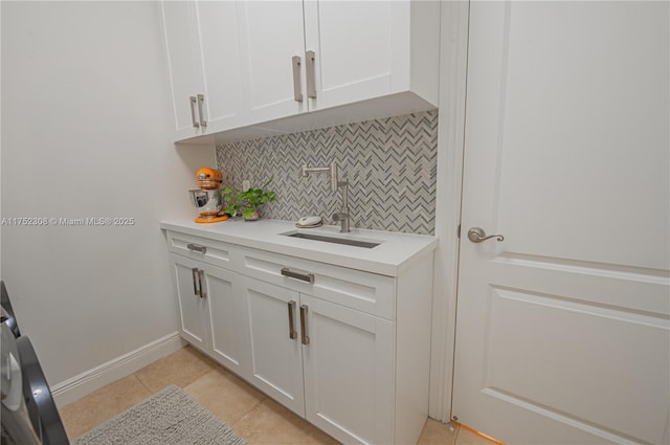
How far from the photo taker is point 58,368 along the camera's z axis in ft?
5.07

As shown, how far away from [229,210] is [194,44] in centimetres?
96

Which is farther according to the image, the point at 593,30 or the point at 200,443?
the point at 200,443

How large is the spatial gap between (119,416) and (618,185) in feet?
7.49

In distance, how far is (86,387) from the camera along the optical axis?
1.63 metres

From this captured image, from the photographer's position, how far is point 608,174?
94 cm

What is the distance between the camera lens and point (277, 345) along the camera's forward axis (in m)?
1.32

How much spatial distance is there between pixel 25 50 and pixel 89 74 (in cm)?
23

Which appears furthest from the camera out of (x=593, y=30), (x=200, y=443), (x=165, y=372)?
(x=165, y=372)

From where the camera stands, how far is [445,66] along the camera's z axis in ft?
3.74

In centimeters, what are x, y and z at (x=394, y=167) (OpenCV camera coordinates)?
(27, -25, 136)

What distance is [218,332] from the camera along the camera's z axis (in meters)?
1.66

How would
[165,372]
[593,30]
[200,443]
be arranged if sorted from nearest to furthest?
1. [593,30]
2. [200,443]
3. [165,372]

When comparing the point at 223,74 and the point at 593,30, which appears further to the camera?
the point at 223,74

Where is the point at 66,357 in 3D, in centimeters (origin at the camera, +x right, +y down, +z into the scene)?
(-142, 72, 157)

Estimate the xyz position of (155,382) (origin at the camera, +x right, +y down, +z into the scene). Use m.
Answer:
(-1.03, 0.92, 1.70)

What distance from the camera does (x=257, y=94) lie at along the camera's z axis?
4.44ft

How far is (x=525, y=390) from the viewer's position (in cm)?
118

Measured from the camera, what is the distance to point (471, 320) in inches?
49.4

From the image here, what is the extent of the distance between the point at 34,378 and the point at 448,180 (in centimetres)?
134

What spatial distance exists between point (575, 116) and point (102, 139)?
216 centimetres

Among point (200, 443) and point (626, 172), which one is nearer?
point (626, 172)

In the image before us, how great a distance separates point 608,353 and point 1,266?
2.50 metres
